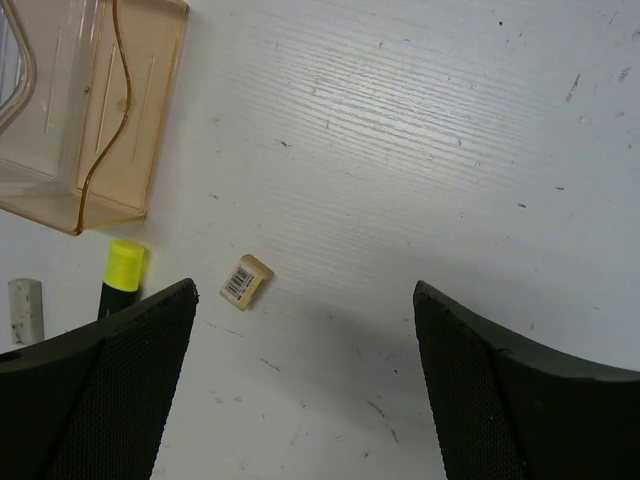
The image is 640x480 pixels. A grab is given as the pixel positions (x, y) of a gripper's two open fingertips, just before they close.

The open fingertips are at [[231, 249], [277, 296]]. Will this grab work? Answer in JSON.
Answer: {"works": true}

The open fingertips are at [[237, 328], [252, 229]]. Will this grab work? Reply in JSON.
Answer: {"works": true}

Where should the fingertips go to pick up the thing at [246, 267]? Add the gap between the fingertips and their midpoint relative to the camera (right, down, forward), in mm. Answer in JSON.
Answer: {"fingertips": [[223, 262], [273, 300]], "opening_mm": 44, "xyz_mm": [-50, 25, 272]}

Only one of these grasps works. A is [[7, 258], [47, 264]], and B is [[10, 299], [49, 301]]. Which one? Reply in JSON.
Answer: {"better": "B", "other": "misses"}

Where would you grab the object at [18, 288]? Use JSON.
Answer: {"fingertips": [[0, 306], [62, 317]]}

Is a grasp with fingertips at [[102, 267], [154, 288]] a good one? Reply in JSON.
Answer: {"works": true}

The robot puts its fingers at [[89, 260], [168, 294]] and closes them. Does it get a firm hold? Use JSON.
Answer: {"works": true}

